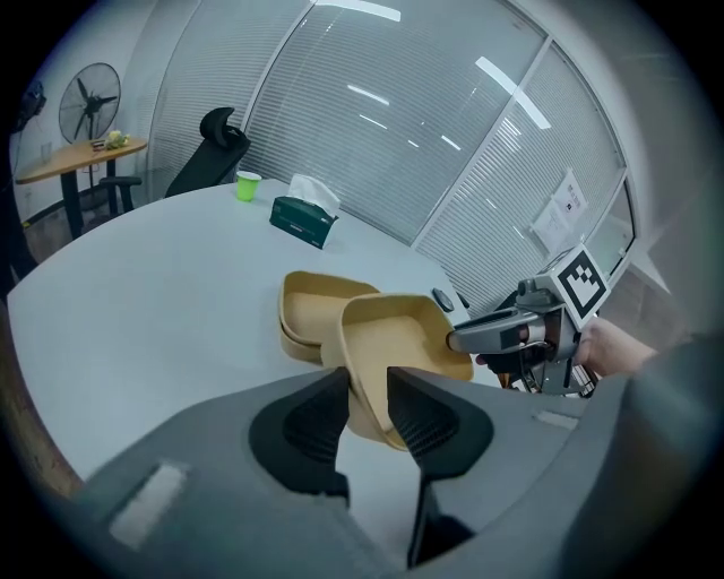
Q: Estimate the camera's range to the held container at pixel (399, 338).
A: That's 172 millimetres.
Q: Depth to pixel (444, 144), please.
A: Estimated at 590 millimetres.
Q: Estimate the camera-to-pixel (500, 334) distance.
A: About 144 millimetres from the camera.
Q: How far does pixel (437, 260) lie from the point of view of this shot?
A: I'd say 904 millimetres.
